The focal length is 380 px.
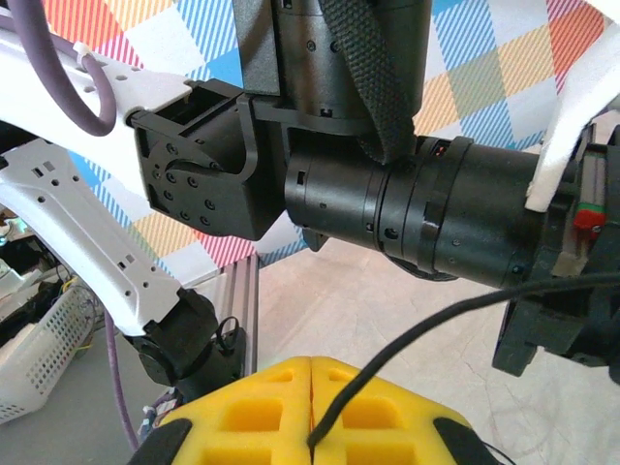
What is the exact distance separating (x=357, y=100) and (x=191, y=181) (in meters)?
0.090

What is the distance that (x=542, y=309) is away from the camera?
0.116 metres

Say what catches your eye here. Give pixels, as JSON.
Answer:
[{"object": "black cable", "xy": [416, 330]}]

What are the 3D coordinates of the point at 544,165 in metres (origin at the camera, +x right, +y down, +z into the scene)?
(0.077, -0.022, 0.121)

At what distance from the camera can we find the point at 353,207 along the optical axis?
0.160 meters

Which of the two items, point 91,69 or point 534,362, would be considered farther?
point 534,362

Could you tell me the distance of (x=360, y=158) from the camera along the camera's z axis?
0.519 ft

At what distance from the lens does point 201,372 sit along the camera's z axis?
41.7 centimetres

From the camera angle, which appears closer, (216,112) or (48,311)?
(216,112)

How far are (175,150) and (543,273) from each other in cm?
15.5

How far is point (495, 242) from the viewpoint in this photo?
136 millimetres

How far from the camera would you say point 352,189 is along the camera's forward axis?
15.8 cm

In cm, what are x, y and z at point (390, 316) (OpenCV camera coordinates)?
(10.2, 9.9, 45.6)

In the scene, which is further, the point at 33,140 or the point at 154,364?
the point at 154,364

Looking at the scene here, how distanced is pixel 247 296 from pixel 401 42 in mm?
547

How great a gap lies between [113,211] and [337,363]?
2.259 feet

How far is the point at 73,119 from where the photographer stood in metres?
0.158

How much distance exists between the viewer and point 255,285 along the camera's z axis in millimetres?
647
